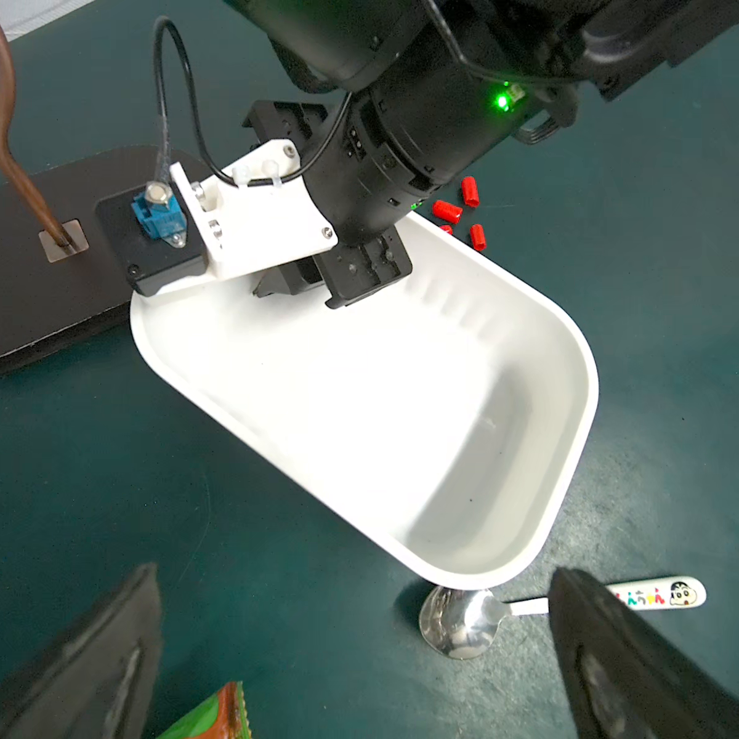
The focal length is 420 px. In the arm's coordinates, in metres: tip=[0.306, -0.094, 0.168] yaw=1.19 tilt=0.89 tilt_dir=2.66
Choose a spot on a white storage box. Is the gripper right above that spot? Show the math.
White storage box: at (418, 401)
Spot straight below the gripper: (330, 571)
Error right in the image ≈ 0.057 m
Error up in the image ≈ 0.096 m
Image right, in the arm's axes = (cos(yaw), sin(yaw)) = (cos(1.19), sin(1.19)) = (0.372, 0.928)
Image up, in the arm's axes = (-sin(yaw), cos(yaw)) = (-0.928, 0.372)
Move = error right × image right + error up × image up = 0.057 × (0.372, 0.928) + 0.096 × (-0.928, 0.372) = (-0.068, 0.089) m
Target = tip + move = (0.306, -0.094) + (-0.068, 0.089) = (0.238, -0.005) m
Distance to move = √((-0.068)² + 0.089²) = 0.112 m
Lined up (within 0.02 m)? 0.112 ≥ 0.02, so no
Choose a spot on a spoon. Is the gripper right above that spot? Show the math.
Spoon: at (463, 617)
Spot straight below the gripper: (330, 571)
Error right in the image ≈ 0.071 m
Error up in the image ≈ -0.020 m
Image right, in the arm's axes = (cos(yaw), sin(yaw)) = (cos(1.19), sin(1.19)) = (0.372, 0.928)
Image up, in the arm's axes = (-sin(yaw), cos(yaw)) = (-0.928, 0.372)
Move = error right × image right + error up × image up = 0.071 × (0.372, 0.928) + (-0.020) × (-0.928, 0.372) = (0.045, 0.058) m
Target = tip + move = (0.306, -0.094) + (0.045, 0.058) = (0.351, -0.036) m
Distance to move = √(0.045² + 0.058²) = 0.073 m
Lined up (within 0.02 m)? 0.073 ≥ 0.02, so no
